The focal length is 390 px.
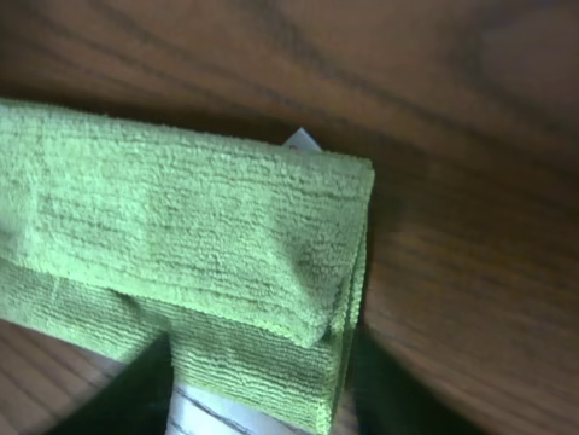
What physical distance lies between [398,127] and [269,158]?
0.194ft

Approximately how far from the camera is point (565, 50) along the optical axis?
0.152 meters

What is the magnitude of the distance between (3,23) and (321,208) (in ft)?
0.720

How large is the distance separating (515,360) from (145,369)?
0.443ft

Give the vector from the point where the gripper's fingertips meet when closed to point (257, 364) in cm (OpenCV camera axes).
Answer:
(-0.4, 1.9, 4.8)

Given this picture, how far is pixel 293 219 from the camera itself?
0.137 m

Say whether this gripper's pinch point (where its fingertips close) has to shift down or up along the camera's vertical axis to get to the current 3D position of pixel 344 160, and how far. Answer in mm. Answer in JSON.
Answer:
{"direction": "up", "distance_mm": 54}

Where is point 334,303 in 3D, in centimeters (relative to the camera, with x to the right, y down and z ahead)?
(1.6, 3.1, 14.3)

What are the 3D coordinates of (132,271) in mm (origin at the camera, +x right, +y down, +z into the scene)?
(-64, 22, 154)

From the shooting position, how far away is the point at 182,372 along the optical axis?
0.151 m

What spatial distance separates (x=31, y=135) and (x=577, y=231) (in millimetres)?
224

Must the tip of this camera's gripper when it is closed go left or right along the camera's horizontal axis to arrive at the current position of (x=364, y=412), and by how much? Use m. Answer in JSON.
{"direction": "right", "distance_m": 0.024}

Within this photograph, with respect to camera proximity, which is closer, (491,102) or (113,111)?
(491,102)

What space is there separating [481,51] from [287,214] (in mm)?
101

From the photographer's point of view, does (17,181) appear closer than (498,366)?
No

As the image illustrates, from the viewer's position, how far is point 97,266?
6.28 inches

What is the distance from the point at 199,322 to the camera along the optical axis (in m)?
0.154

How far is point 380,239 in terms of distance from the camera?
16.1 cm

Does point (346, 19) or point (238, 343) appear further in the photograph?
point (346, 19)

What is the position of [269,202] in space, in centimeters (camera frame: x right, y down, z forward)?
(-0.7, -0.5, 13.8)

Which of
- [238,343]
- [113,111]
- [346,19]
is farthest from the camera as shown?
[113,111]

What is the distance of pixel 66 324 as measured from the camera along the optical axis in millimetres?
166

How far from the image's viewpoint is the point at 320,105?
0.170 m

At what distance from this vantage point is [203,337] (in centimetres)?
15.1

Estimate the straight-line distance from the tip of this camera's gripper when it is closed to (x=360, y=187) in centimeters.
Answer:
6.7

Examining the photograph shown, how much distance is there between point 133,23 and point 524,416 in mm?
241

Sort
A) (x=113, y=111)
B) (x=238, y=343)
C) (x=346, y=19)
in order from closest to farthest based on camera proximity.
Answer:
(x=238, y=343) < (x=346, y=19) < (x=113, y=111)
